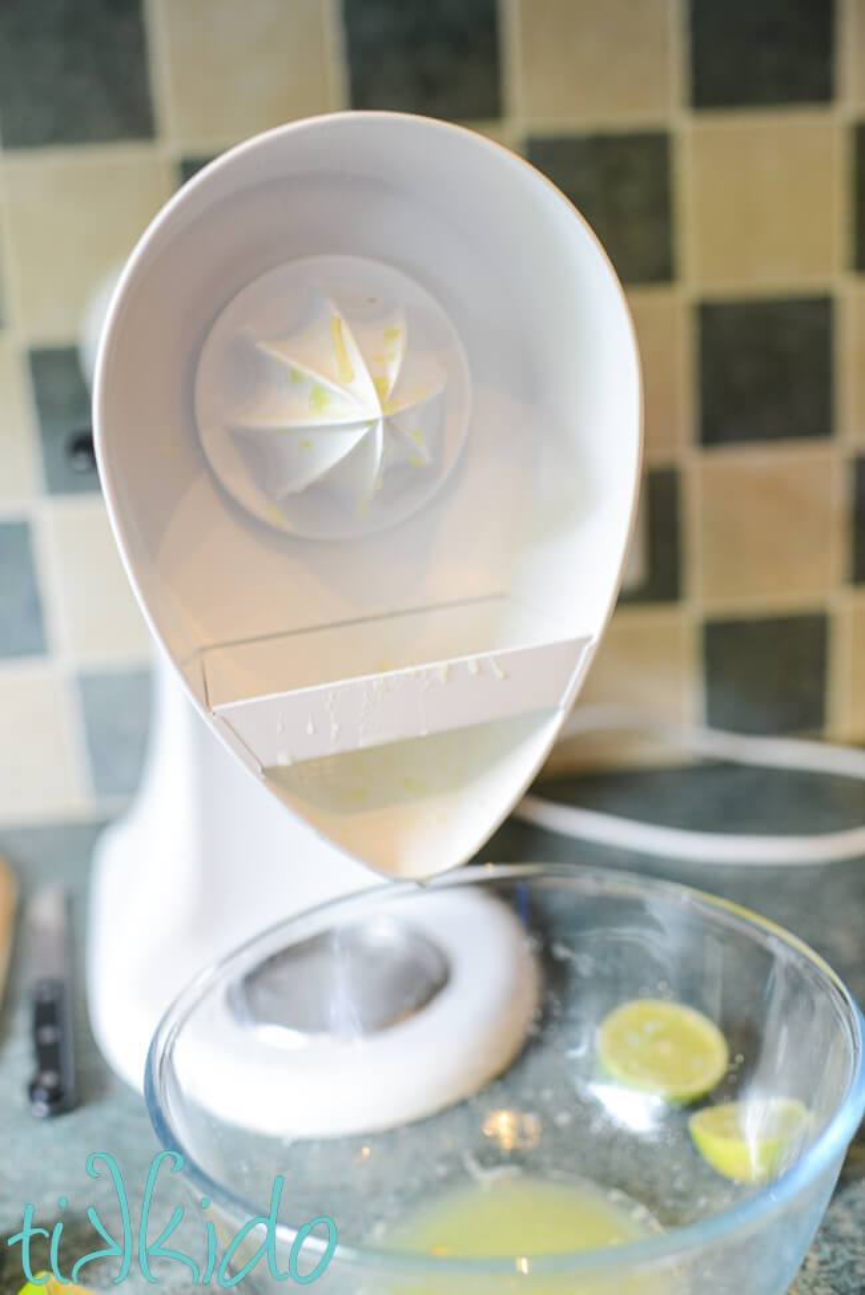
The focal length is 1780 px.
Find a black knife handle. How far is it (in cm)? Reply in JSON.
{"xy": [52, 1049], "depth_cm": 70.3}
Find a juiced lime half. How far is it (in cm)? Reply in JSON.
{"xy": [663, 1049], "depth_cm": 67.4}
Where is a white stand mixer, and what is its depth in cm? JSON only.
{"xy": [347, 525], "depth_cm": 62.2}
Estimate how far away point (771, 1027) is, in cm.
64.7
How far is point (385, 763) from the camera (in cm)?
62.3
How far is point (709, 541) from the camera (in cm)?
94.2
